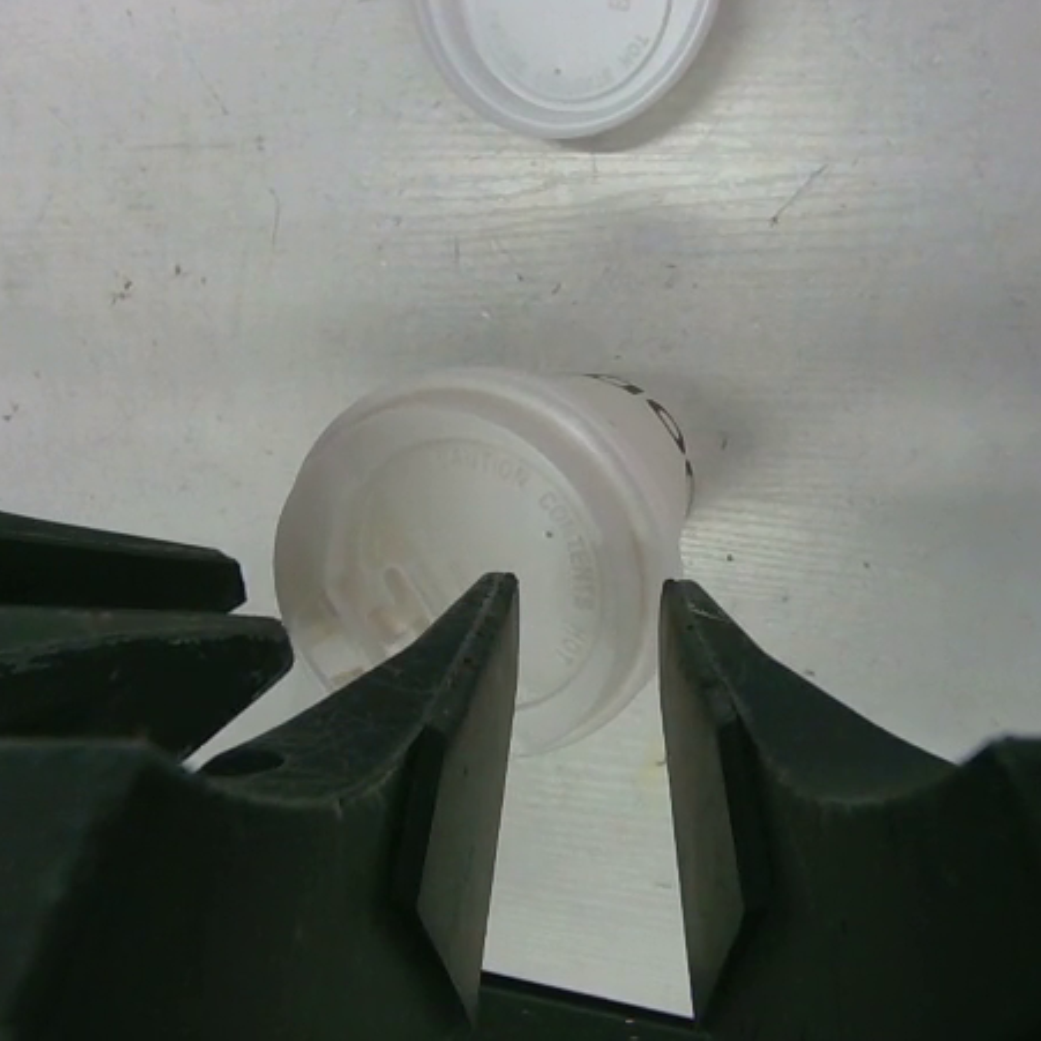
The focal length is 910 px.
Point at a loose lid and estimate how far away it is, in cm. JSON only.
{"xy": [564, 12], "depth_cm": 26.0}
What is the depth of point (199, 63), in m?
0.30
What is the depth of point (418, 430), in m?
0.18
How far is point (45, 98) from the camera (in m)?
0.32
